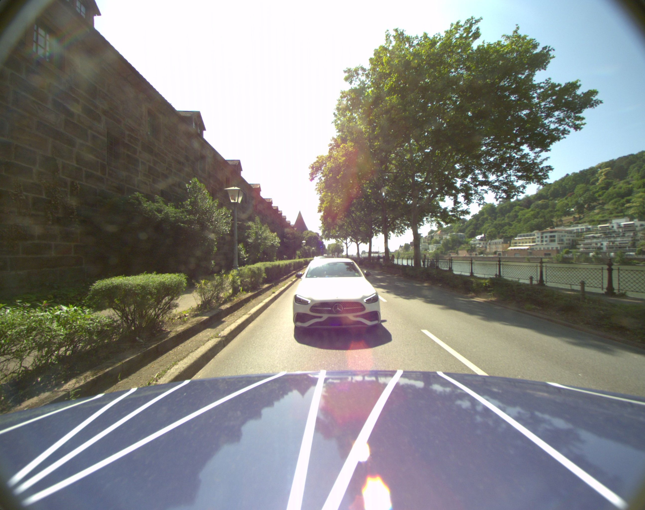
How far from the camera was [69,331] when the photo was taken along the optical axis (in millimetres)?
2379

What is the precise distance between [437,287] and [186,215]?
12.6 metres

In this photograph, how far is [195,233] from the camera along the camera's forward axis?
994 centimetres

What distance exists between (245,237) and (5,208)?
45.0ft

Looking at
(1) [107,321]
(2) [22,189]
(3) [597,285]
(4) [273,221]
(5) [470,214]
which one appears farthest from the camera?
(4) [273,221]

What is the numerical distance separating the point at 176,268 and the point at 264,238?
38.3 ft

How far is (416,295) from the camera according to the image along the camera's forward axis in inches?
373

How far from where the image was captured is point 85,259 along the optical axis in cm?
733

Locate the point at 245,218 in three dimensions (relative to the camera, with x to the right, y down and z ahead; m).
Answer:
(-7.92, -3.89, 22.84)

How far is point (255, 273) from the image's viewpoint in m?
8.10

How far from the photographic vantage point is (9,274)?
562 centimetres

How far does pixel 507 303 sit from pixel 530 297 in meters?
0.81

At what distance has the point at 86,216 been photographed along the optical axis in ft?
23.8

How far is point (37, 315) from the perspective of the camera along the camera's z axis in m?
4.94

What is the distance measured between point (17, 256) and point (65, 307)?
77.3 inches

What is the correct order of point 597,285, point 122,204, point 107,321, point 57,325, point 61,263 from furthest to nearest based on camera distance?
point 597,285
point 122,204
point 61,263
point 107,321
point 57,325

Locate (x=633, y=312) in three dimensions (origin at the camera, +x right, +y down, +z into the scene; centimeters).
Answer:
(618, 109, 452)

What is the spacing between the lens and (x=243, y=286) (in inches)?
307

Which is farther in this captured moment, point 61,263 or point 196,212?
point 196,212

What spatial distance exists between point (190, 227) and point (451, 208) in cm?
2651

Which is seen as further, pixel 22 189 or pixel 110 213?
pixel 110 213

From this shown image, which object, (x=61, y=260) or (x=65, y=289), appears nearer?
(x=65, y=289)

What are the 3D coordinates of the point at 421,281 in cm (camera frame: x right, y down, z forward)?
(593, 146, 1369)
